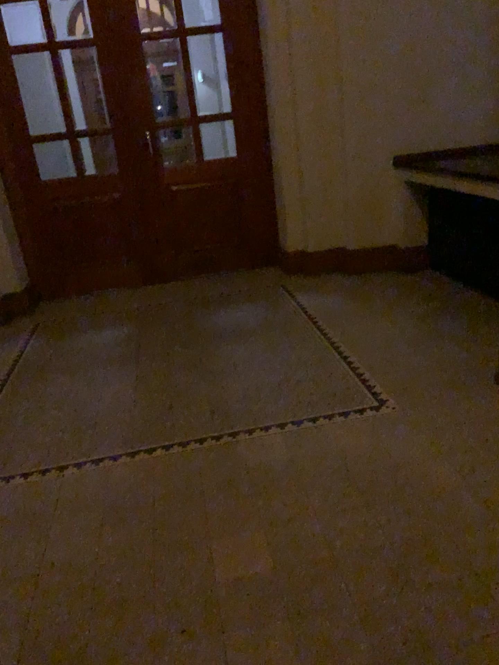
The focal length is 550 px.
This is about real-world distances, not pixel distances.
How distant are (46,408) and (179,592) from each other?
1.66 metres

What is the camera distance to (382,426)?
2566 millimetres

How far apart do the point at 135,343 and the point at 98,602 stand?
2313 mm

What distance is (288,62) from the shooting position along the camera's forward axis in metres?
4.45

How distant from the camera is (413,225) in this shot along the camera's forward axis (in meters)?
4.70

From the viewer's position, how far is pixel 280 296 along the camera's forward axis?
4.59 m

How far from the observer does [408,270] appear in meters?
4.80

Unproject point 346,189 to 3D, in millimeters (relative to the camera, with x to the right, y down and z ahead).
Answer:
(833, -1161, 4738)

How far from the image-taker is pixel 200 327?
4082mm

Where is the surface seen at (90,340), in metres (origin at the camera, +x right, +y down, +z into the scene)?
(-1.16, 0.11, 4.08)

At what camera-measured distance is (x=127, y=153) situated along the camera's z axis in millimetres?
4965

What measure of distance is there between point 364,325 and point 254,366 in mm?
902

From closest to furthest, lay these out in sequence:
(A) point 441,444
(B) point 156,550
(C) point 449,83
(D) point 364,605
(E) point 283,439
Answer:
(D) point 364,605 → (B) point 156,550 → (A) point 441,444 → (E) point 283,439 → (C) point 449,83

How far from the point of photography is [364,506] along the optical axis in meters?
2.06

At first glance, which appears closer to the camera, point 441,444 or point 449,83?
point 441,444

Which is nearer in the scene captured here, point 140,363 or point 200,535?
point 200,535

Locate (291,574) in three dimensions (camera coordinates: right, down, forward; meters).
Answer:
(0.14, 0.81, 1.81)

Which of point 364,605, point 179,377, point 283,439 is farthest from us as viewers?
point 179,377

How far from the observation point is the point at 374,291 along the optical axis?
4477 millimetres

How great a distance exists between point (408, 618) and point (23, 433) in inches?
81.8

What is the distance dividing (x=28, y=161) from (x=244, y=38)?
7.08ft

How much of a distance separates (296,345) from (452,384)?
104cm

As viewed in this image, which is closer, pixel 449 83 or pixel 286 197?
pixel 449 83
